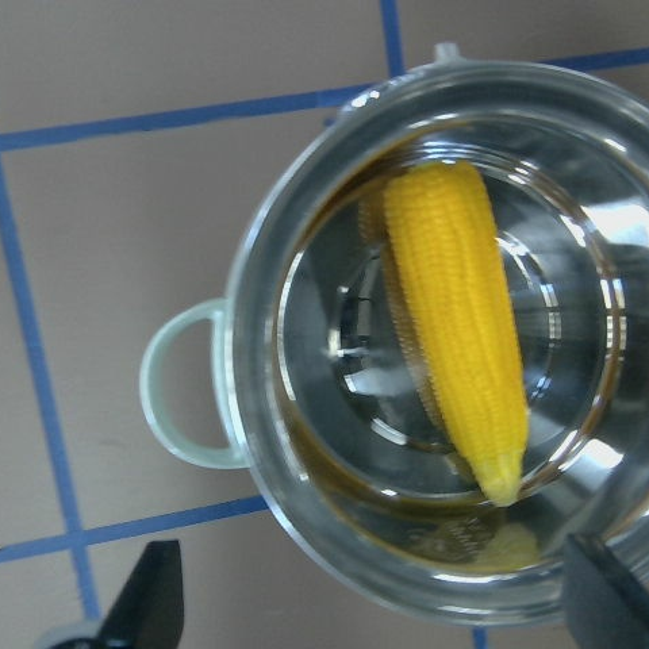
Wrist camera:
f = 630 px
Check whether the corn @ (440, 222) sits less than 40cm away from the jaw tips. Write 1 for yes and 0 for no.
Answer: 1
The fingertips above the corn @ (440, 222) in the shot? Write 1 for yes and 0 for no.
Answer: 0
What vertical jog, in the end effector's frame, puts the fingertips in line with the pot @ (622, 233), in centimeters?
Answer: Up by 8.7cm
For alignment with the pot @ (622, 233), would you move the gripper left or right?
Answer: Right
